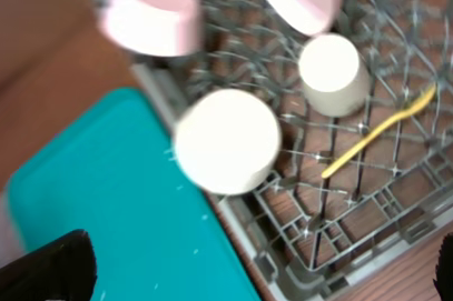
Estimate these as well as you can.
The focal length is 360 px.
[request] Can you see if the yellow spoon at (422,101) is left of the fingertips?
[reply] No.
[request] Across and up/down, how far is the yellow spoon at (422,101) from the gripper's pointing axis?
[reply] Shift 0.171 metres right and 0.077 metres down.
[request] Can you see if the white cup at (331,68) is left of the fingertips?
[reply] No.
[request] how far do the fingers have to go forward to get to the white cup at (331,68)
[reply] 0.263 metres forward.
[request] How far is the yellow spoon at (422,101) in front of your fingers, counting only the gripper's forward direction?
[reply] Around 0.299 metres to go.
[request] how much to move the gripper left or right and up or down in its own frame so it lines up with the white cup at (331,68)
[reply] The gripper should go 0.061 metres right and 0.028 metres down.
